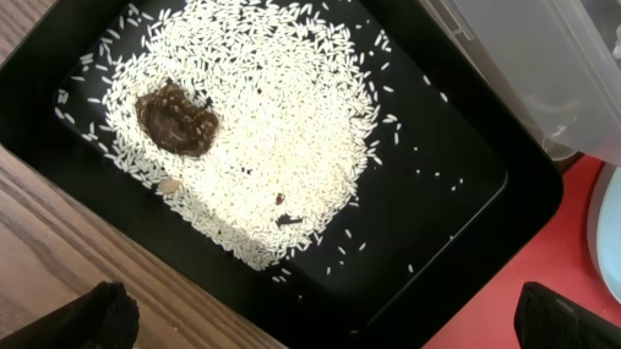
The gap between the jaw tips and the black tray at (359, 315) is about 20.3 centimeters.
